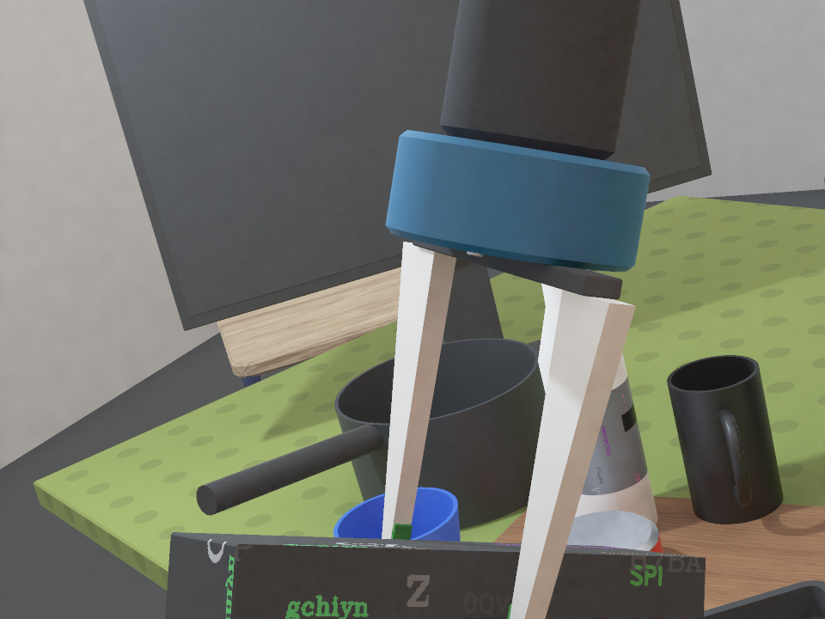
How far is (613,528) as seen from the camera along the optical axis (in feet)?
3.464

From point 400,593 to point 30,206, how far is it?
3.687 m

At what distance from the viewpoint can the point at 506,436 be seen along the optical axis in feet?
3.878

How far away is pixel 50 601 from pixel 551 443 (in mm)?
2798

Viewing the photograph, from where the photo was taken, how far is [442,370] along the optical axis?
52.21 inches

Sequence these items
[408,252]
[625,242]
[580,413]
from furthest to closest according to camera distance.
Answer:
[408,252] → [625,242] → [580,413]

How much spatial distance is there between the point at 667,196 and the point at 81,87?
5.896 ft

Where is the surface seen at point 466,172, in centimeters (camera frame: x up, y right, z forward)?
(3.9, 1.5, 44.0)

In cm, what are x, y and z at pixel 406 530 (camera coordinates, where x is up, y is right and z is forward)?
(-7.6, -0.2, 52.5)

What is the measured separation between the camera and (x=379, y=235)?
4.530 feet

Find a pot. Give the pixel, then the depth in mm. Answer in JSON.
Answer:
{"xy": [455, 445], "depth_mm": 1169}

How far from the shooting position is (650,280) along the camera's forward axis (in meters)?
1.654

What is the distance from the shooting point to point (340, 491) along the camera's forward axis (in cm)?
132.2

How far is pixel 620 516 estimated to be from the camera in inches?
42.13

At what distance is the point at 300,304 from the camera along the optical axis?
2964mm

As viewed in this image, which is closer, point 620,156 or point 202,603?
point 202,603

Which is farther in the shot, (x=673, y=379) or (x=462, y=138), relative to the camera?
(x=673, y=379)

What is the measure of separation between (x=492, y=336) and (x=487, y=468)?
0.276 m
